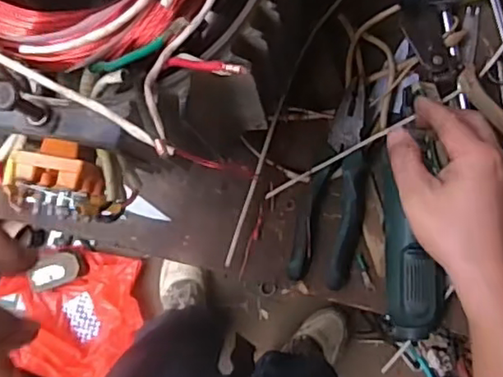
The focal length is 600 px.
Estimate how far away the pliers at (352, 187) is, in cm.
57.2
